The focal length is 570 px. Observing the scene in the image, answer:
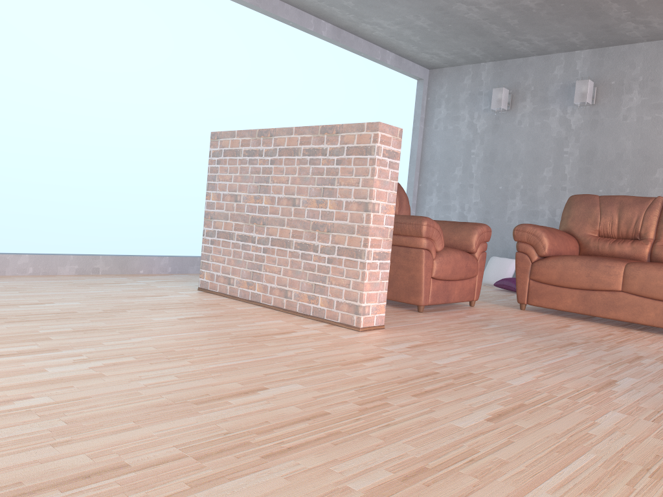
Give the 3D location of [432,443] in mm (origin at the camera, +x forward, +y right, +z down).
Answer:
(1480, 261, 503)

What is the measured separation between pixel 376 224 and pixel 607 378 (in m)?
1.25

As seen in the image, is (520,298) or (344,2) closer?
(520,298)

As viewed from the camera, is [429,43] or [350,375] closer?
[350,375]

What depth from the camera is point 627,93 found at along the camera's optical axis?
547cm

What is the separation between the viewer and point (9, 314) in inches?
101

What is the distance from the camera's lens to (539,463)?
1.42 metres

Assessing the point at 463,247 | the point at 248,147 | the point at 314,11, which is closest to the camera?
the point at 248,147

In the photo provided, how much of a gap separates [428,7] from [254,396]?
4.29m

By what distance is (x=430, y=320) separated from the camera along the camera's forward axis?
3.45m

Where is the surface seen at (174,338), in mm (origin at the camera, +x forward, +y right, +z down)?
(2384, -652, 375)

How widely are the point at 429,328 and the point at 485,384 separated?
1082 mm

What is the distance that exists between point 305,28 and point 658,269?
3.67 m

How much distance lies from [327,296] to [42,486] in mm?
2051

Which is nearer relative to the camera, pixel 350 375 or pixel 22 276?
pixel 350 375

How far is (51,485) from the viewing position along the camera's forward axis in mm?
1093

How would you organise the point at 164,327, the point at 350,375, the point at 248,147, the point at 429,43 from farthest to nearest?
the point at 429,43, the point at 248,147, the point at 164,327, the point at 350,375

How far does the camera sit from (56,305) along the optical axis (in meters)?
2.86

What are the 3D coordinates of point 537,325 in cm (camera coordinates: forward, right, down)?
(366, 131, 49)

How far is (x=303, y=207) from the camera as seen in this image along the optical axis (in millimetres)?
3195

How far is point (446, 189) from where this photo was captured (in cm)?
678

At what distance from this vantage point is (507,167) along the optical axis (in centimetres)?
627

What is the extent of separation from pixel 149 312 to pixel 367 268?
3.68 feet
